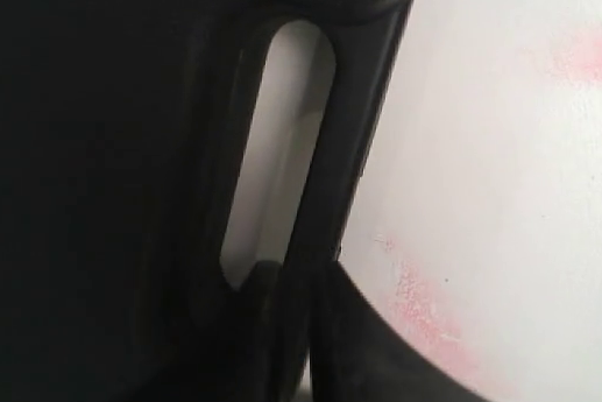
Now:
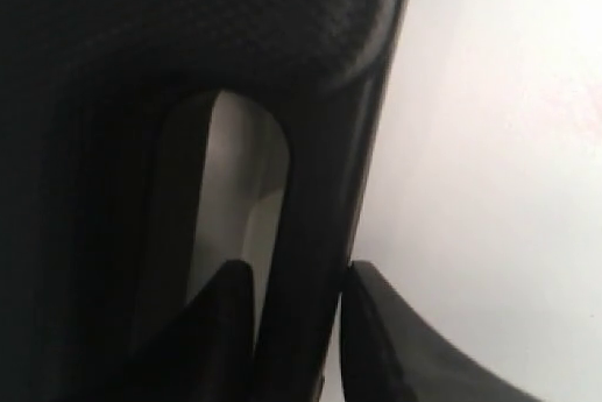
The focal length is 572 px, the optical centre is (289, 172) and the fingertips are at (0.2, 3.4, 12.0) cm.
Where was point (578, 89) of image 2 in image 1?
[541, 43]
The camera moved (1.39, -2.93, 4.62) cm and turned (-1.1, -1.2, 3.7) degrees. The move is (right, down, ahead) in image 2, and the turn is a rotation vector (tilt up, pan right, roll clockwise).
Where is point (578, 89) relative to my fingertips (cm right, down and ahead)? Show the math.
In image 1: (541, 43)
Lens distortion: small
With the camera's turn undone = (541, 43) rotated by (1.1, 1.2, -3.7) degrees = (547, 13)
Parallax in y = 13 - 89 = -76 px
Pixels from centre = 13 - 172 = -159 px
Depth = (focal length * move down - pixels from centre * move ahead) / parallax = (572 * (-2.93) - (-159) * 4.62) / (-76) = (-1675.96 - (-734.58)) / (-76) = -941.38 / (-76) = 12.4 cm
Right of the camera = (x - centre x) * depth / focal length = (578 - 289) * 12.4 / 572 = 6.3 cm
Down from the camera = (y - centre y) * depth / focal length = (89 - 172) * 12.4 / 572 = -1.8 cm
From the fingertips = (right, down, depth) - fingertips = (6.3, -1.8, 12.4) - (0.2, 3.4, 12.0) = (6.1, -5.2, 0.4) cm
If I closed now, would that point be between the fingertips? no
